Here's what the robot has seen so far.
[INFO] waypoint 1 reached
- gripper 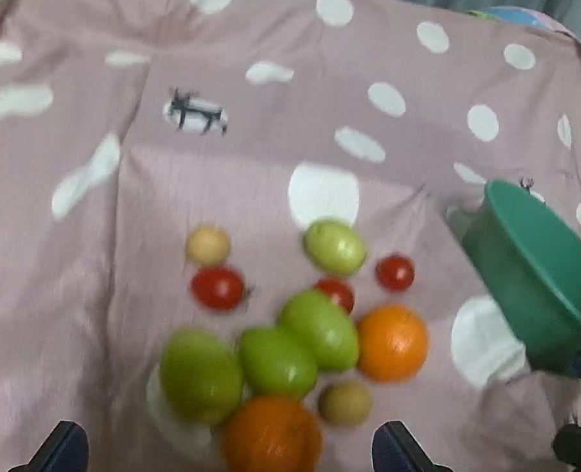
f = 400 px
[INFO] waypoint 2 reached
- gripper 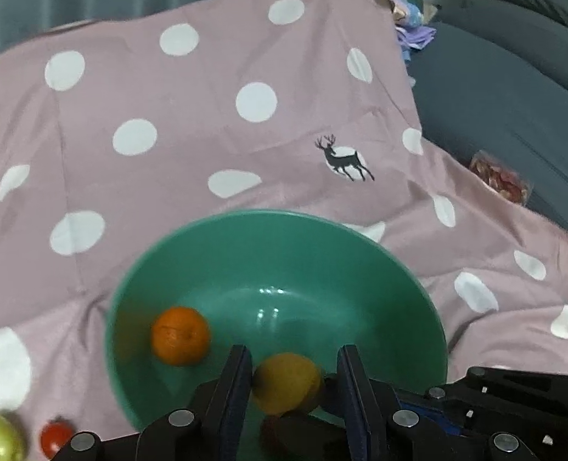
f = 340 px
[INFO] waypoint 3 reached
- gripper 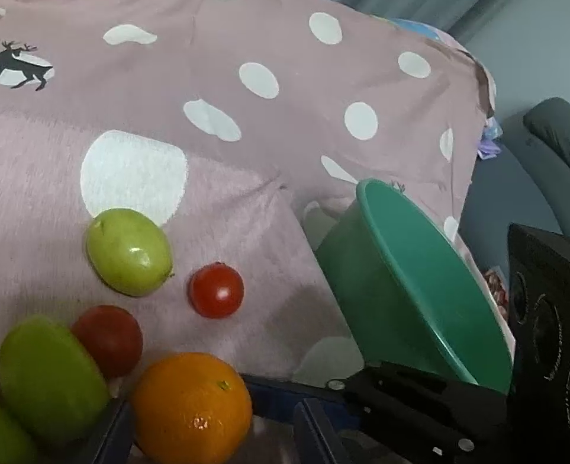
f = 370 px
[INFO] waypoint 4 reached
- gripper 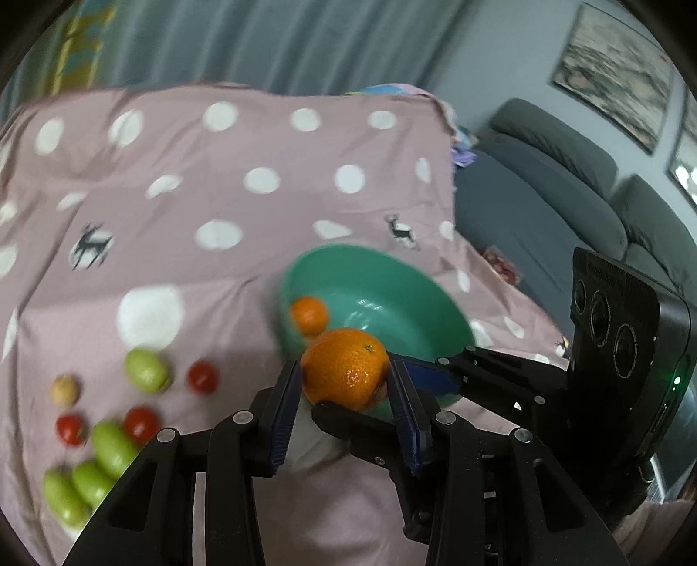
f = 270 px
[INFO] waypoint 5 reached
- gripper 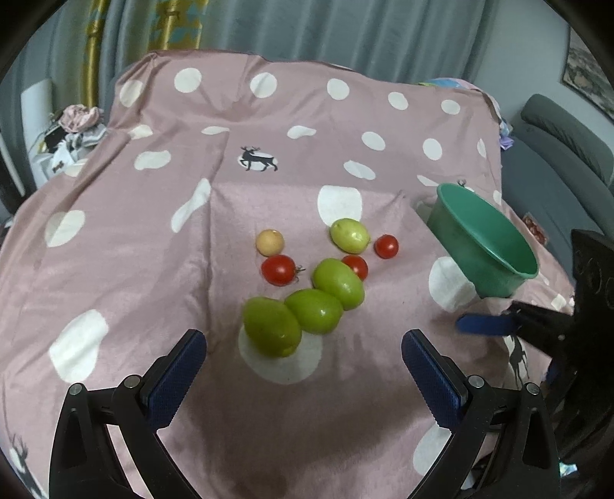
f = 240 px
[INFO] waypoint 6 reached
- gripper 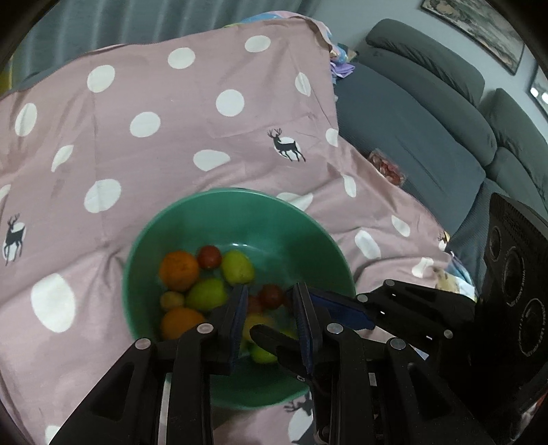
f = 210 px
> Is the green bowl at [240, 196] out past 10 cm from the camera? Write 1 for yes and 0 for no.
1
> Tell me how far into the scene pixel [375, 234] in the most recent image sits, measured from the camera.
It's about 39.4 cm away.
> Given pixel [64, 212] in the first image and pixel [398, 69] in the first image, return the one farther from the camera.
Pixel [398, 69] in the first image, by depth.
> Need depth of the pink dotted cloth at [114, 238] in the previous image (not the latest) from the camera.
That's 19.8 cm.
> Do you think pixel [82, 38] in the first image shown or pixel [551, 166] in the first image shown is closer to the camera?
Pixel [82, 38] in the first image shown is closest.
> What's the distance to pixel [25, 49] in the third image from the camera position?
Approximately 25.3 cm.
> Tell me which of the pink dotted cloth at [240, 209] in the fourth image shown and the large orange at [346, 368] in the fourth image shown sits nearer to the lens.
Looks like the large orange.
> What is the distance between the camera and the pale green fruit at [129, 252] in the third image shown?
Around 14.9 cm.
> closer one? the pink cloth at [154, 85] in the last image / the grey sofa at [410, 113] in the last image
The pink cloth is the nearer one.
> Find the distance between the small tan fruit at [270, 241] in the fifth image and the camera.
It's 22.2 cm away.
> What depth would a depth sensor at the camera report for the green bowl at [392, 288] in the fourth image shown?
The depth is 33.7 cm.
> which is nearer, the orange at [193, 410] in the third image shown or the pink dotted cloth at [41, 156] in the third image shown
The orange, by the look of it.
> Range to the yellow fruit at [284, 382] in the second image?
Roughly 11.2 cm.
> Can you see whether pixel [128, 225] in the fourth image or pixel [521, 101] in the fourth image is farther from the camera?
I think pixel [521, 101] in the fourth image.
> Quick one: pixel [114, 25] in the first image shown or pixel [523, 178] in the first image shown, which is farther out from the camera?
I'd go with pixel [523, 178] in the first image shown.
